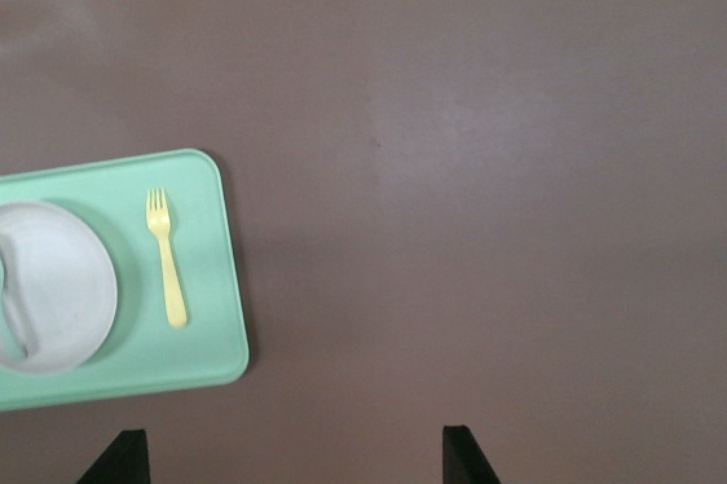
Does the fork at (158, 216) lie closer than 0.8 metres to the tips of the claw? Answer in JSON.
=> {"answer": true}
